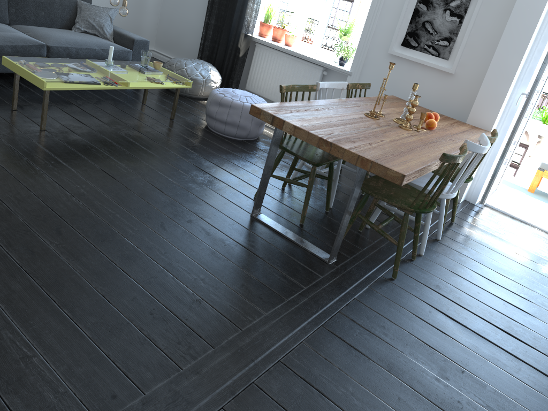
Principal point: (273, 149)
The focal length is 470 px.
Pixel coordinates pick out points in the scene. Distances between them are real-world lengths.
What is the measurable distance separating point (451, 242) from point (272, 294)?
1.76 metres

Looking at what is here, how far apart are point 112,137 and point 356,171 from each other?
6.37 feet

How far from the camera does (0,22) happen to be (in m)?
4.65

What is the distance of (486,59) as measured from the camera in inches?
168

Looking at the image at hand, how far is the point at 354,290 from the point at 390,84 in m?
2.77

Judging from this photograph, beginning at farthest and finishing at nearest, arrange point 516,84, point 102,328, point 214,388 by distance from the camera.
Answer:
1. point 516,84
2. point 102,328
3. point 214,388

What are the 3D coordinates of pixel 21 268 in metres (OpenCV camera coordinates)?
(-1.09, 0.52, 2.04)

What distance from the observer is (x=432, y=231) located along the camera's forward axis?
11.7 feet

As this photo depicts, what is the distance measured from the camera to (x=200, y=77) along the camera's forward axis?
205 inches

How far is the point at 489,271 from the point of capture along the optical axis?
10.5ft

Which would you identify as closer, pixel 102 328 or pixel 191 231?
pixel 102 328

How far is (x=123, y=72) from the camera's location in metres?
11.4

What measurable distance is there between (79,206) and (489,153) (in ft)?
11.5

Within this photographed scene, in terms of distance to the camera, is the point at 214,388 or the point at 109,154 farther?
the point at 109,154

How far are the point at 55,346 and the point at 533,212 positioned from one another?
441 centimetres

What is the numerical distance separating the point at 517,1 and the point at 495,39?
39 centimetres

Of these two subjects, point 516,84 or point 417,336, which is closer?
point 417,336

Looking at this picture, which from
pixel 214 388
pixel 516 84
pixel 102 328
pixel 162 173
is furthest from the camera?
pixel 516 84

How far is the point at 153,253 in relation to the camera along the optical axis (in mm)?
2396

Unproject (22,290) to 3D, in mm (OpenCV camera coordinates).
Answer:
(-1028, 576, 1924)

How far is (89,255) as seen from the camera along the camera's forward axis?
225 centimetres

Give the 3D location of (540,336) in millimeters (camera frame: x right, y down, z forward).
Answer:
(1478, 1039, 2617)

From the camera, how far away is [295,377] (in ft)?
6.16
